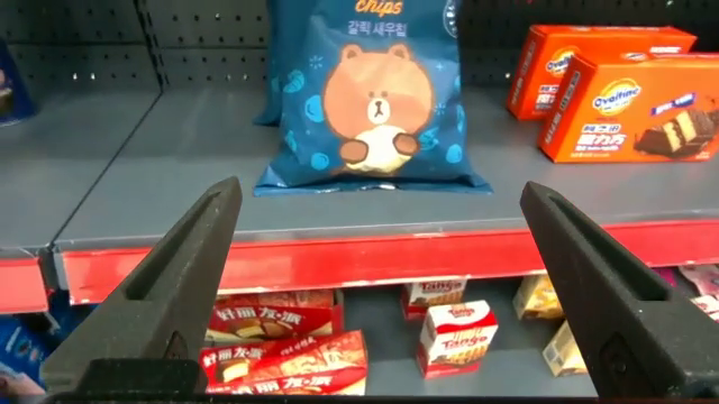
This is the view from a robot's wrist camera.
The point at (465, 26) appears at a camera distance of 46 cm.
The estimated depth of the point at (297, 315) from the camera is 57 cm.
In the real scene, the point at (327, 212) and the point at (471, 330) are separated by 34 cm, point to point.
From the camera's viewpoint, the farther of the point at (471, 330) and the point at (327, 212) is the point at (471, 330).
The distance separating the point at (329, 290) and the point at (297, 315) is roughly 6 cm.
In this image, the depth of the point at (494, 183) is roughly 34 cm.
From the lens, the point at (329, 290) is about 58 cm away.
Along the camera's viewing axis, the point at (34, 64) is 43 cm out.
